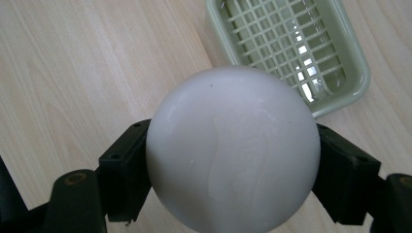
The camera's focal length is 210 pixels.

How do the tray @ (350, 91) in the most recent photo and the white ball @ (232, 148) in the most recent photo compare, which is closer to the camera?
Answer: The white ball
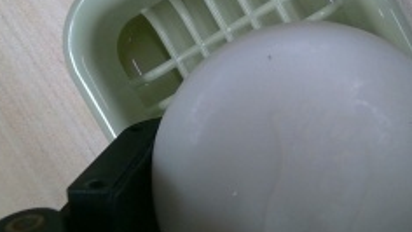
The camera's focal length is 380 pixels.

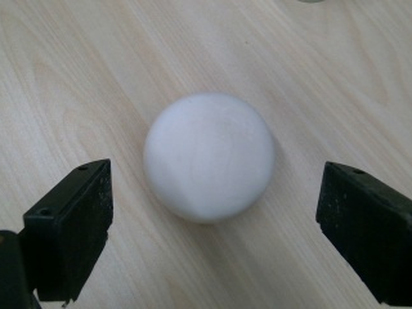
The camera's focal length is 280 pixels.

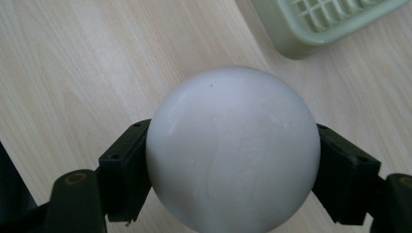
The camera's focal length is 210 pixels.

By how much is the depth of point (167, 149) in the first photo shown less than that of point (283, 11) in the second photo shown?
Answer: 37 millimeters
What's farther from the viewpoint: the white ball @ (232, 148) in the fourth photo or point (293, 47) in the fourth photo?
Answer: Point (293, 47) in the fourth photo
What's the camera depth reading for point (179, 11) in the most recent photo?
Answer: 163 millimeters
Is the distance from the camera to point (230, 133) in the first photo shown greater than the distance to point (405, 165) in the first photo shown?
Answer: No
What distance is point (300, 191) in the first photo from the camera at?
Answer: 73 millimeters
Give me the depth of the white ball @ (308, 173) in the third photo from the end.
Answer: 66 millimeters
